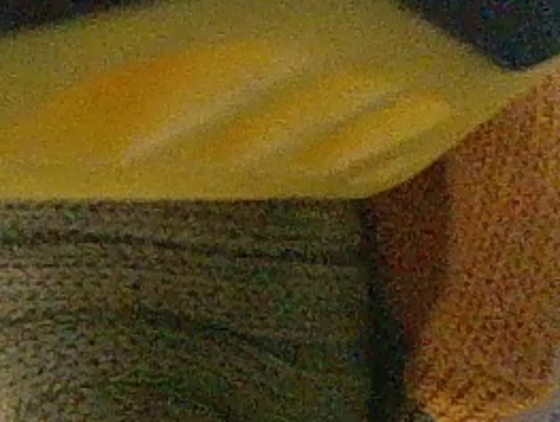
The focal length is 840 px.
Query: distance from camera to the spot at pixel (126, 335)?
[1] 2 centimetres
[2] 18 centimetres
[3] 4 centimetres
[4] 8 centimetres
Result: 4
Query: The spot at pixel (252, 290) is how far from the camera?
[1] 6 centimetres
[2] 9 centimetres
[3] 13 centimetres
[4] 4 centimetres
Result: 2
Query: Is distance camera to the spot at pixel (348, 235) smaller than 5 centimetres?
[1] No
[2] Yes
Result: 1
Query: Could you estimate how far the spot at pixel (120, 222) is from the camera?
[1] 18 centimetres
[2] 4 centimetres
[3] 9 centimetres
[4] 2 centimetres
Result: 3
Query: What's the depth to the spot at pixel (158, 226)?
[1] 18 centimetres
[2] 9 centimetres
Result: 2
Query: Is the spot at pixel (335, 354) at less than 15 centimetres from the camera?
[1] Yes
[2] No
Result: 1
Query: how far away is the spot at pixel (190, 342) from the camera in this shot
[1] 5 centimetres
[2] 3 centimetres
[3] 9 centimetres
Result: 3
